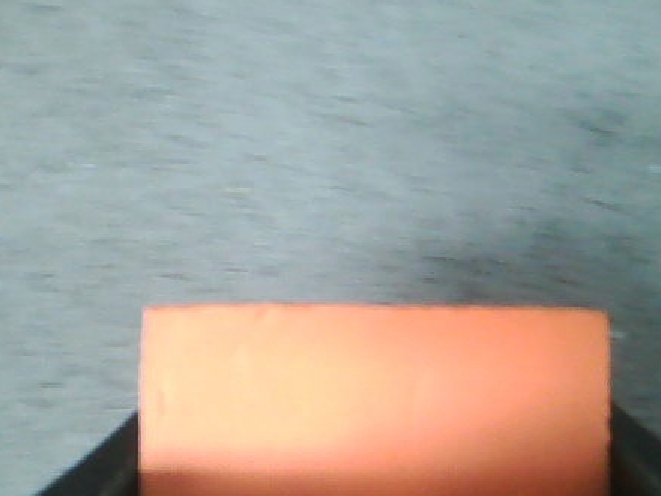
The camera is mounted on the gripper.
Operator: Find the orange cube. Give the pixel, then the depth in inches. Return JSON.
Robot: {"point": [374, 450], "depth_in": 4}
